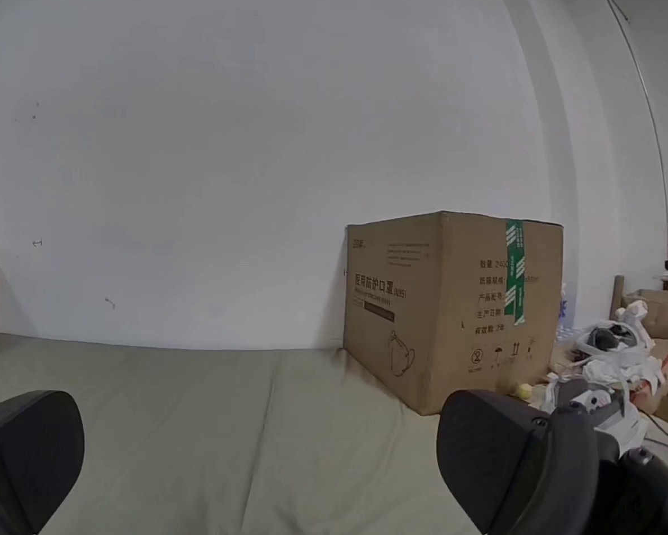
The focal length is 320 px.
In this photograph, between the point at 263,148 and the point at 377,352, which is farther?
the point at 263,148

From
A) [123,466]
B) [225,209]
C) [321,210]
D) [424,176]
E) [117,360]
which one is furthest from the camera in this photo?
[424,176]

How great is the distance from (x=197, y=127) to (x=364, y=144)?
0.692 m

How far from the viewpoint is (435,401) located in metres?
0.758

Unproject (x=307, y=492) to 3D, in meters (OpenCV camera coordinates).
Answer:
(-0.023, 0.371, 0.448)

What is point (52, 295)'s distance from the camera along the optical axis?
90.1 cm

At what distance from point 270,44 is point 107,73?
2.364ft

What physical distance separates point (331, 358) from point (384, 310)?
0.303m

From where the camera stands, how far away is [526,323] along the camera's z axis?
2.752ft

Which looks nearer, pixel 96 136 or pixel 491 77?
pixel 96 136

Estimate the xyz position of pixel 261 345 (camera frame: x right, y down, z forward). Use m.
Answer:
(-0.273, 0.309, 1.204)

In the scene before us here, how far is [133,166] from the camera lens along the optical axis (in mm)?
993

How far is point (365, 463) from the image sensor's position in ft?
1.786

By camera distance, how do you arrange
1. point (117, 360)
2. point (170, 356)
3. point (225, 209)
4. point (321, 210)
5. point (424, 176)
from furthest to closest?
point (424, 176), point (321, 210), point (225, 209), point (170, 356), point (117, 360)

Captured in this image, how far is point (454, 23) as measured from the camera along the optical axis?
1.440 meters

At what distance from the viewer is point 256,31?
111.6 centimetres

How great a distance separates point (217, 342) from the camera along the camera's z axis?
1.144 meters

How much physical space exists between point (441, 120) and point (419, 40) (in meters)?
0.462

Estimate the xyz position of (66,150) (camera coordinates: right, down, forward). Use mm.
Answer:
(-1028, -460, 882)

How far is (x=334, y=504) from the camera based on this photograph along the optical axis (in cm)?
42.5

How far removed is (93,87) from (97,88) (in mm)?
23

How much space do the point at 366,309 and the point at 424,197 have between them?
611mm

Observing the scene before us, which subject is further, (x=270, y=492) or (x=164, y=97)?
(x=164, y=97)
